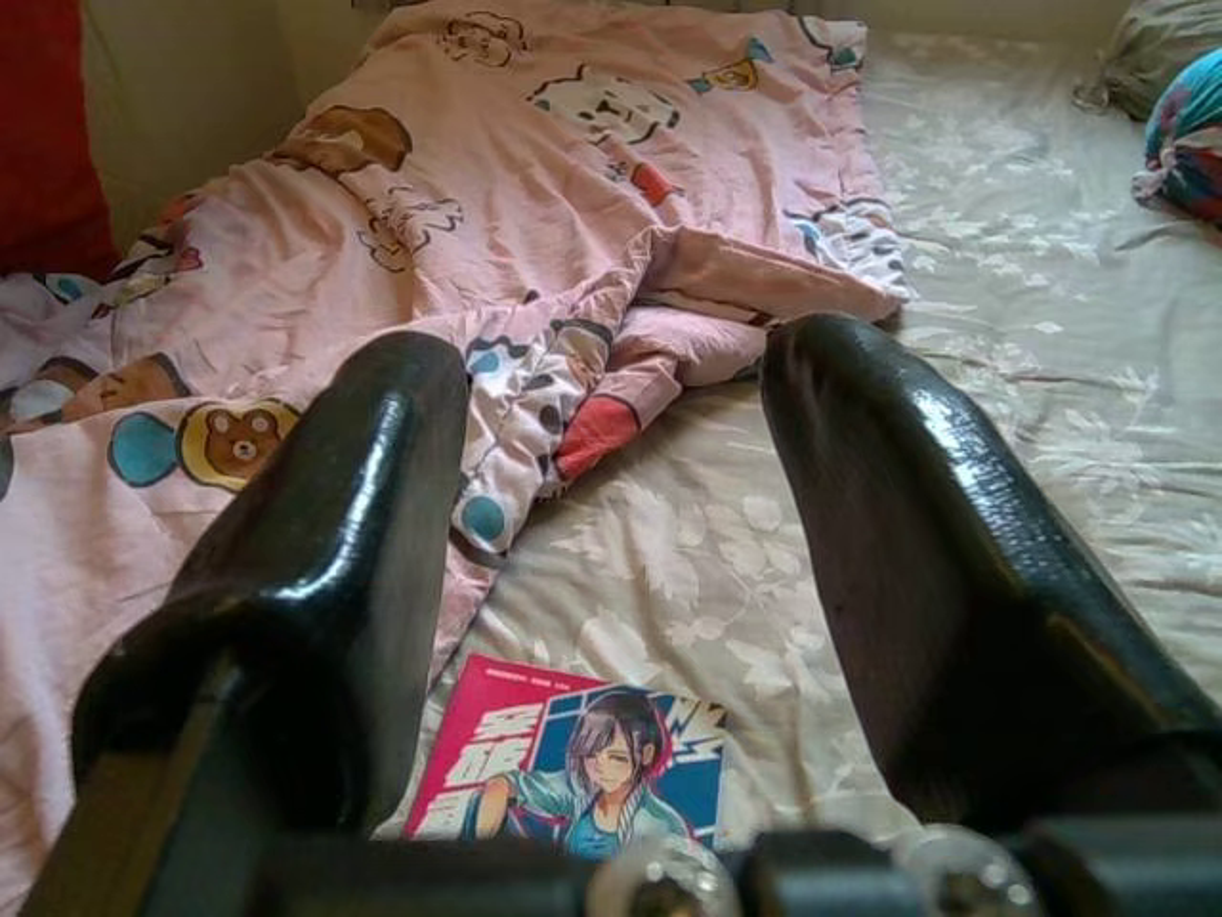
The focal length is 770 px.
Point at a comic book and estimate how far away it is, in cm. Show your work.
Pixel: (587, 765)
Edge pixels: (436, 745), (719, 778)
Apparent size = sqrt((719 - 436)^2 + (778 - 745)^2) = 285 px
Actual size ≈ 14.7 cm
Distance = focal length * actual size / apparent size = 770 * 14.7 / 285 = 39.7 cm
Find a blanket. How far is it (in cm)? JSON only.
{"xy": [592, 195], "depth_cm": 78.7}
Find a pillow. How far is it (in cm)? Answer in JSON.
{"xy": [1159, 37], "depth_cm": 98.3}
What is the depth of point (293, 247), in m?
0.698
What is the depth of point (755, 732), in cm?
42.0
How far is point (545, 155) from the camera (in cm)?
84.9
